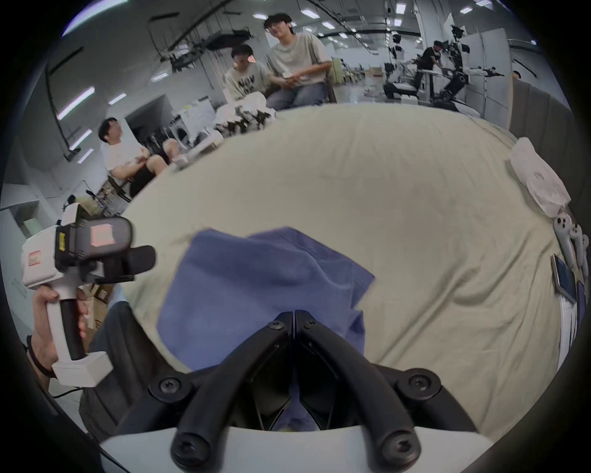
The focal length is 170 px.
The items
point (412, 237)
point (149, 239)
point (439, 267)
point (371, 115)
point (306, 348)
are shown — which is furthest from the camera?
point (371, 115)

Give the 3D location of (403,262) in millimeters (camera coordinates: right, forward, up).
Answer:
(118, 167, -28)

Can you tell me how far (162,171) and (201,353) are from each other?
114.6 cm

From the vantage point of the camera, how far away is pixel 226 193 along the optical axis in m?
0.349

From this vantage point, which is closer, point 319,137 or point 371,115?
point 319,137

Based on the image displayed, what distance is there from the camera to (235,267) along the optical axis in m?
0.178

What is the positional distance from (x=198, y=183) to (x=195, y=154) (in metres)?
0.304

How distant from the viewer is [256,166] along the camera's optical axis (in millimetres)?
395

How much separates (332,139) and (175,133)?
2.975 meters

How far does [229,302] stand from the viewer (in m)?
0.161

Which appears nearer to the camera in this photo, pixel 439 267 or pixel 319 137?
pixel 439 267

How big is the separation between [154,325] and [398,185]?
441 mm

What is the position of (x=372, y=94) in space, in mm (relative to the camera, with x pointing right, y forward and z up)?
(1795, 2951, 3344)

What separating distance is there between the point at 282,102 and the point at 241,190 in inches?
46.94

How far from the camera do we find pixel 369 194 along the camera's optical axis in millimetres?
243

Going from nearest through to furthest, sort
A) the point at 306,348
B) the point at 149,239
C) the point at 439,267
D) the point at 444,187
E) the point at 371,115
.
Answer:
the point at 306,348, the point at 439,267, the point at 444,187, the point at 149,239, the point at 371,115

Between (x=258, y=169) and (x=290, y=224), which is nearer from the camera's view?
(x=290, y=224)

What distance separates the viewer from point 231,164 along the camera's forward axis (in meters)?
0.456

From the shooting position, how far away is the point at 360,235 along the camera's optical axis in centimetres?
20.3

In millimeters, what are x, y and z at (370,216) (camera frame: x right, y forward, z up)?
(98, 217, 28)

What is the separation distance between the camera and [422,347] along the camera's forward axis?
10.9 cm

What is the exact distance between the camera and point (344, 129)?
1.429ft

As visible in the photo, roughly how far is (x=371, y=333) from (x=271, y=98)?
1514 mm
